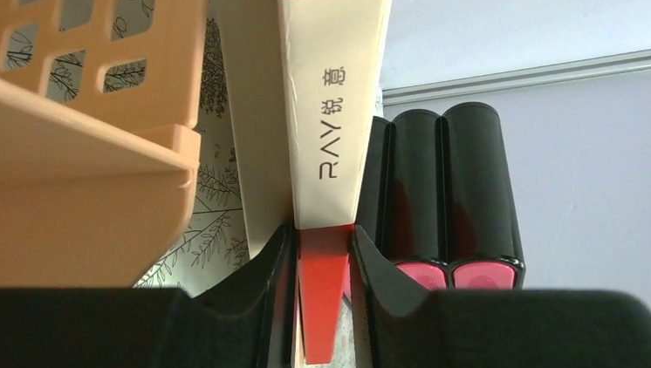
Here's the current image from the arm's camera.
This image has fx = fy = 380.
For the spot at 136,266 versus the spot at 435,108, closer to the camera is the spot at 136,266.
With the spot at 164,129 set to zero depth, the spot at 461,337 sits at -4.1 centimeters.
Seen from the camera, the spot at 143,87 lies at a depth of 8.0 centimeters.
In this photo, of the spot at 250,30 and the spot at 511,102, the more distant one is the spot at 511,102.
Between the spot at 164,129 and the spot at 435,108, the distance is 77.7 centimeters.
